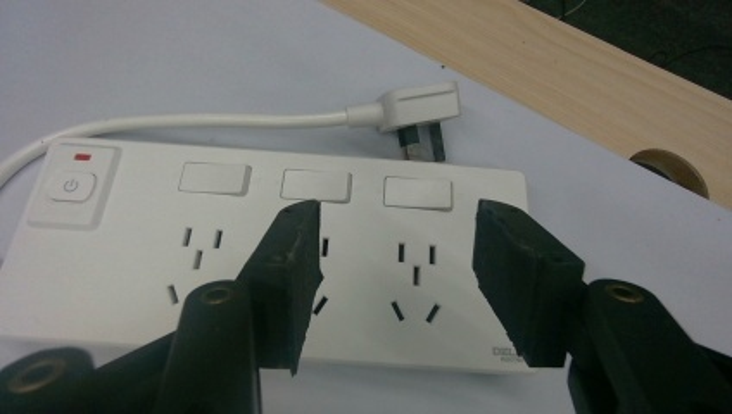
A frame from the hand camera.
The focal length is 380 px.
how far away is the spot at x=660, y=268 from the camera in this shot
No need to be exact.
roughly 18cm
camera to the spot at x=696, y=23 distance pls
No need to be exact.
roughly 105cm
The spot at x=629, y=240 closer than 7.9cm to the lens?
no
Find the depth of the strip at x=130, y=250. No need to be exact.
roughly 15cm
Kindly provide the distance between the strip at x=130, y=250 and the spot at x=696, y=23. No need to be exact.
roughly 146cm
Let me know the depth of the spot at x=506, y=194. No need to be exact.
roughly 16cm
